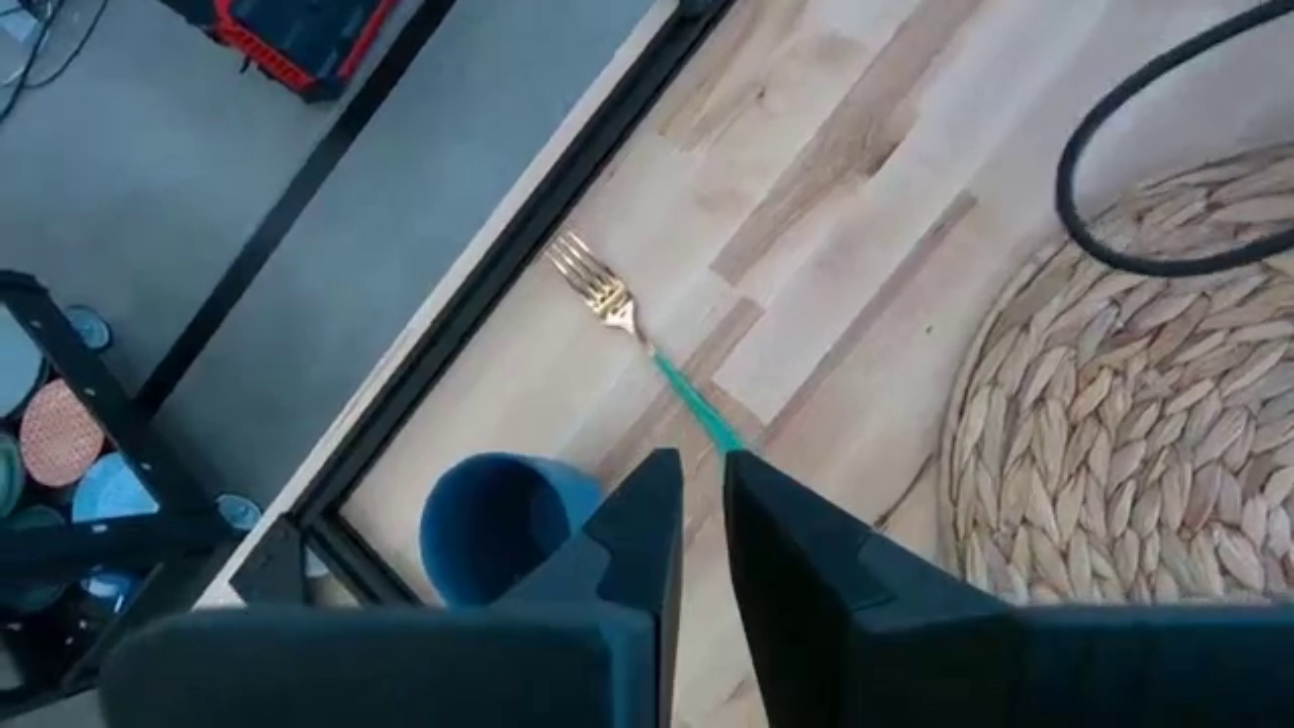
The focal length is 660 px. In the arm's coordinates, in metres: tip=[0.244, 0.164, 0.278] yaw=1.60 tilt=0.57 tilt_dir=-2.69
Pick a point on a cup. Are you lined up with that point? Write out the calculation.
Cup: at (496, 524)
Where the gripper would land: (795, 481)
Gap right in the picture ≈ -0.158 m
Gap up in the picture ≈ -0.023 m
Picture right, in the arm's axes = (cos(yaw), sin(yaw)) = (cos(1.60), sin(1.60)) = (-0.029, 1.000)
Picture up, in the arm's axes = (-sin(yaw), cos(yaw)) = (-1.000, -0.029)
Move = gap right × picture right + gap up × picture up = -0.158 × (-0.029, 1.000) + (-0.023) × (-1.000, -0.029) = (0.028, -0.157) m
Goal = tip + move = (0.244, 0.164) + (0.028, -0.157) = (0.272, 0.007) m
Distance to move = √(0.028² + (-0.157)²) = 0.159 m
Lined up (within 0.02 m)? 0.159 ≥ 0.02, so no
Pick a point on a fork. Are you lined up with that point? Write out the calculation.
Fork: at (648, 354)
Where the gripper would land: (795, 481)
Gap right in the picture ≈ -0.086 m
Gap up in the picture ≈ 0.078 m
Picture right, in the arm's axes = (cos(yaw), sin(yaw)) = (cos(1.60), sin(1.60)) = (-0.029, 1.000)
Picture up, in the arm's axes = (-sin(yaw), cos(yaw)) = (-1.000, -0.029)
Move = gap right × picture right + gap up × picture up = -0.086 × (-0.029, 1.000) + 0.078 × (-1.000, -0.029) = (-0.076, -0.088) m
Goal = tip + move = (0.244, 0.164) + (-0.076, -0.088) = (0.168, 0.076) m
Distance to move = √((-0.076)² + (-0.088)²) = 0.116 m
Lined up (within 0.02 m)? 0.116 ≥ 0.02, so no
